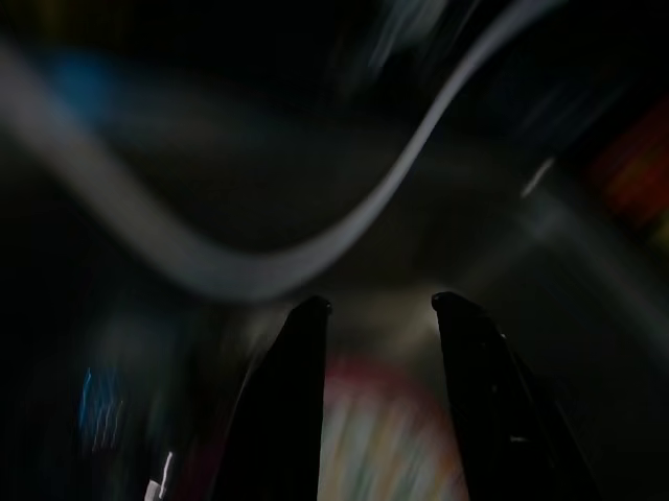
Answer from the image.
distance from camera to the spot at column 482, row 252: 0.44m
distance the spot at column 482, row 252 to the spot at column 473, row 257: 0.01m
the spot at column 583, row 295 z distance from camera: 0.40m
depth of the spot at column 594, row 295: 0.39m
range to the spot at column 517, row 251: 0.43m
